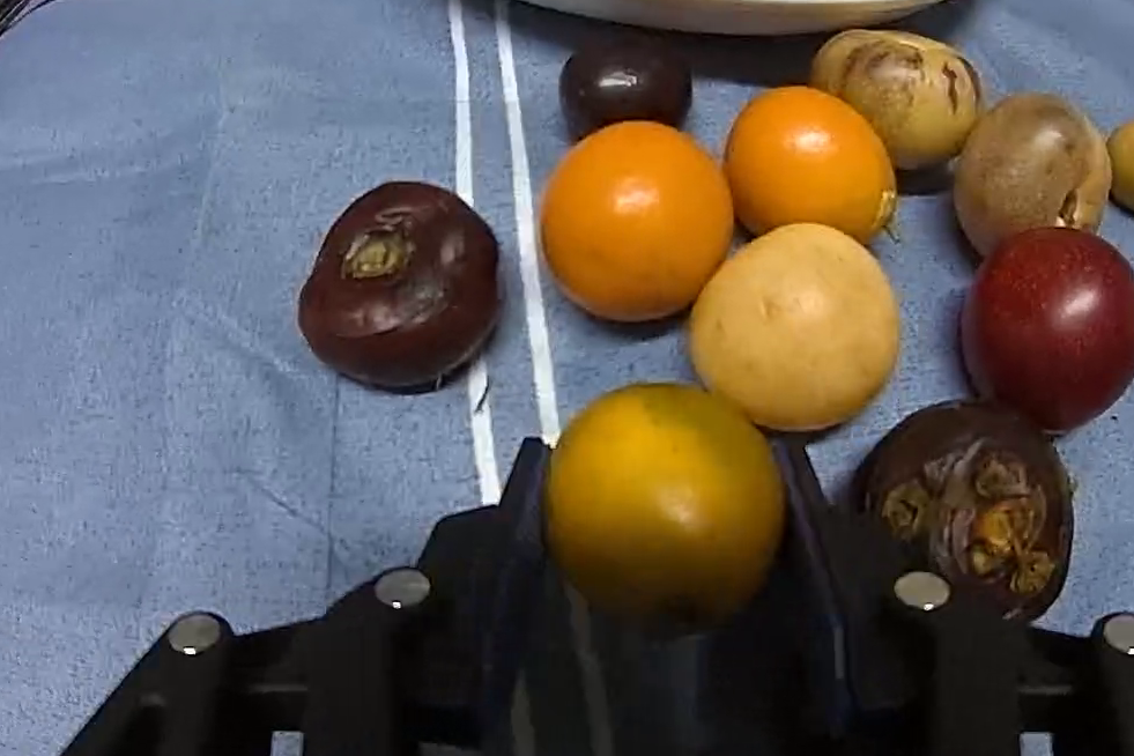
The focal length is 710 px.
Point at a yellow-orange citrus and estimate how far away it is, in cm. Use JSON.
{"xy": [665, 506], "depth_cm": 9.2}
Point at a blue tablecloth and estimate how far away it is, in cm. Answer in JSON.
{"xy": [80, 409], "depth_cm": 11.7}
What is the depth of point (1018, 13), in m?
0.228
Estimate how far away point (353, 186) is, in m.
0.156
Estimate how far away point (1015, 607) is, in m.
0.100
